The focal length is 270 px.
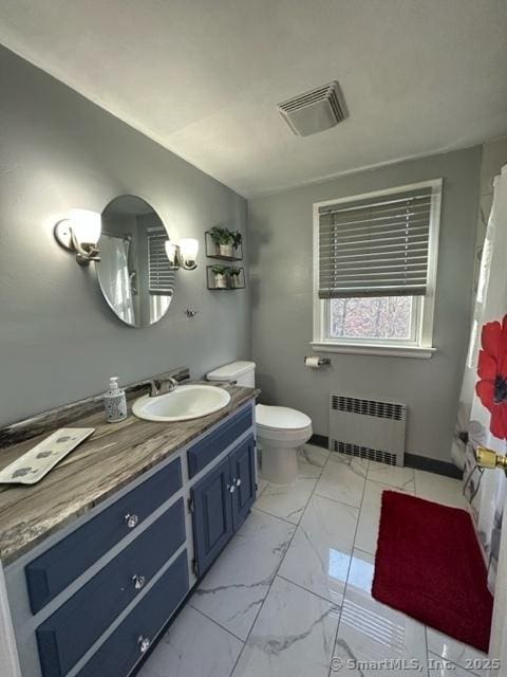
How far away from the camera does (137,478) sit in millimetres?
892

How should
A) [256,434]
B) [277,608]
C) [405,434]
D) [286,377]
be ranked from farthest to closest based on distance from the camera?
1. [286,377]
2. [405,434]
3. [256,434]
4. [277,608]

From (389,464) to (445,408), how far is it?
0.60 m

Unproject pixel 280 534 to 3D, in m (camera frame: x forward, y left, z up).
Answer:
(1.53, -0.15, -1.10)

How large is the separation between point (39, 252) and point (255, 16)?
1.15 metres

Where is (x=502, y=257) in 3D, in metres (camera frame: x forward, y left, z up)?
(1.26, -1.15, 0.37)

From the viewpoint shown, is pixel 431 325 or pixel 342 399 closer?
pixel 431 325

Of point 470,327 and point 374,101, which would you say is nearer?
point 374,101

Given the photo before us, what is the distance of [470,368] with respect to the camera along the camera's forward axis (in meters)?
1.64

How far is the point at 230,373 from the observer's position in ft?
6.53

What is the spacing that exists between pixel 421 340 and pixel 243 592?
1.82m

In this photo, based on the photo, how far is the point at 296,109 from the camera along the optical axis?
1325 millimetres

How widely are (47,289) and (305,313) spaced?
5.73 ft

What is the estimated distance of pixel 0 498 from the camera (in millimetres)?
739

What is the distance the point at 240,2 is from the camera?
2.88 ft

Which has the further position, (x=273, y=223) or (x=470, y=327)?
(x=273, y=223)

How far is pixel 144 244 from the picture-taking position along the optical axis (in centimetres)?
150

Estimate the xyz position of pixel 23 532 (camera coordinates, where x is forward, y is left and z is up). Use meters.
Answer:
(0.62, 0.52, -0.44)

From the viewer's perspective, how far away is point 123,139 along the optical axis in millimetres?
1380

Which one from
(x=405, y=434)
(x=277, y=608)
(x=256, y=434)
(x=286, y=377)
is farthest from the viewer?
(x=286, y=377)

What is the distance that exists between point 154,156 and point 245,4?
2.83ft

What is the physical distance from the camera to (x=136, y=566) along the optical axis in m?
0.90

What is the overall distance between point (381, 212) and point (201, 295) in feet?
4.67
